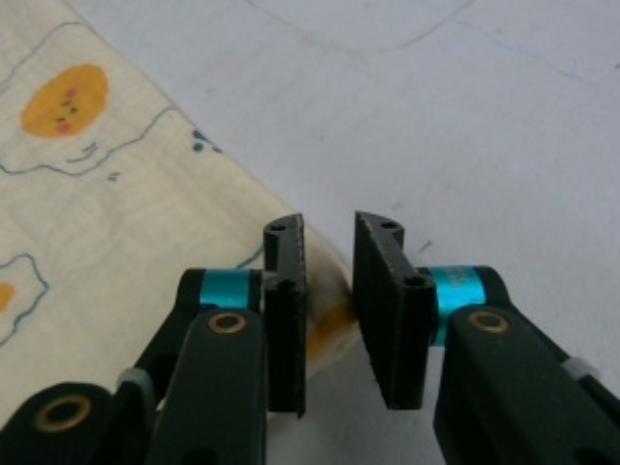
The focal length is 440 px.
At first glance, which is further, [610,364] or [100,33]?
[100,33]

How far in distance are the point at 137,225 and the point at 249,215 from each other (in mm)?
42

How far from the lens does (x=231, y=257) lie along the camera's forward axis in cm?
11.1

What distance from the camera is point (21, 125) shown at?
6.59 inches

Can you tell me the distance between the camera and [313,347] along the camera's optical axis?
9.3 centimetres

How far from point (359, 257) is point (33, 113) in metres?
0.15

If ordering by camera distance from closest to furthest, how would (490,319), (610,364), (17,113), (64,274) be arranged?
(490,319) → (610,364) → (64,274) → (17,113)

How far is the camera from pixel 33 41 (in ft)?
0.64

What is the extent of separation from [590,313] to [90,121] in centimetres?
17.0

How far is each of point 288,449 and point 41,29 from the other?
0.700ft

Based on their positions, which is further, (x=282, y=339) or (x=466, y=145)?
(x=466, y=145)

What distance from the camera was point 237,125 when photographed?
0.15 meters

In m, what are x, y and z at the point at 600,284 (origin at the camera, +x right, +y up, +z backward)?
(0.069, -0.012, -0.110)

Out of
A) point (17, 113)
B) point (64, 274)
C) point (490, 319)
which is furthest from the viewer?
point (17, 113)

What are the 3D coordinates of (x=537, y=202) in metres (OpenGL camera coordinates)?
(0.061, 0.008, -0.122)

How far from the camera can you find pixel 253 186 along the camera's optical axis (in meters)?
0.13

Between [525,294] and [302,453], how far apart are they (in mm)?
65

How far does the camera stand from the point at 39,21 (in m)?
0.20

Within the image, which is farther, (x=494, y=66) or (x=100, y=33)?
(x=100, y=33)

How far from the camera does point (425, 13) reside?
167mm

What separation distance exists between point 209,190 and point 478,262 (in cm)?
7.9

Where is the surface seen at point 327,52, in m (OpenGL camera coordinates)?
(0.006, 0.066, -0.164)

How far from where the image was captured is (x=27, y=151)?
160mm
